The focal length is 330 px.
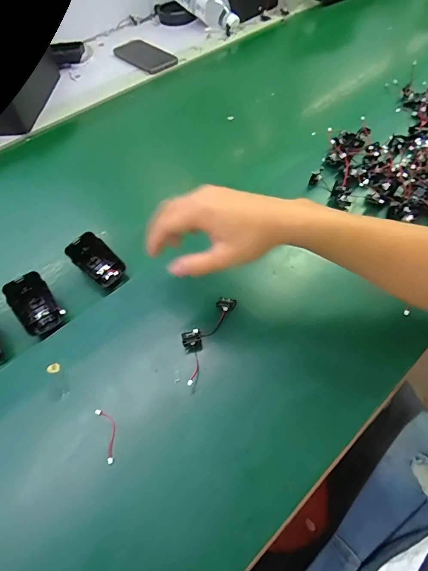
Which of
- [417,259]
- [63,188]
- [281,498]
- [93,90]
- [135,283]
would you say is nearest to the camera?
[417,259]

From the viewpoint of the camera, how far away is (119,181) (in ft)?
2.852

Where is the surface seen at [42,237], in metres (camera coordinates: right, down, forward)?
(-0.439, -0.124, 0.858)

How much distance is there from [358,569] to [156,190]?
0.829 meters

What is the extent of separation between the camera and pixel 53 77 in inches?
28.58

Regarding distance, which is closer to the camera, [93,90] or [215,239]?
[215,239]

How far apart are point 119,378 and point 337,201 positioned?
366mm

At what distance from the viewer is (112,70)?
739 mm

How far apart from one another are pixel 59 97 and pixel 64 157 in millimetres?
152

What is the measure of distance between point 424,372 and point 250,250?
106.0cm

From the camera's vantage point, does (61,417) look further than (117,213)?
No

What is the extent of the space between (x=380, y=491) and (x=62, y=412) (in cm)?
36.9

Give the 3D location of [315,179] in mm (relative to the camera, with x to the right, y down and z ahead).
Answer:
(150, -156, 495)

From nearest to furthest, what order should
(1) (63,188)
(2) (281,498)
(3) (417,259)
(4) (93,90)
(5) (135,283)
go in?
(3) (417,259) < (2) (281,498) < (5) (135,283) < (4) (93,90) < (1) (63,188)

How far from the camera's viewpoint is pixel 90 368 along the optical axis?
0.362 metres

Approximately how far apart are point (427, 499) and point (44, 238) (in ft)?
2.970

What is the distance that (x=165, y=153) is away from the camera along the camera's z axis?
2.780 feet

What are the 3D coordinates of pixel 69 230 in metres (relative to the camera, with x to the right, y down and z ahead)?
(-0.381, -0.146, 0.884)

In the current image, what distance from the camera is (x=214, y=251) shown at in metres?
0.303

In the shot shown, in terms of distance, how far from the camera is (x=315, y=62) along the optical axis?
853mm

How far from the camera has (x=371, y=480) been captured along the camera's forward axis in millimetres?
398

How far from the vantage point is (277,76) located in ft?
3.051

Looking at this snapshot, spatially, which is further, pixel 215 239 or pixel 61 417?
pixel 61 417
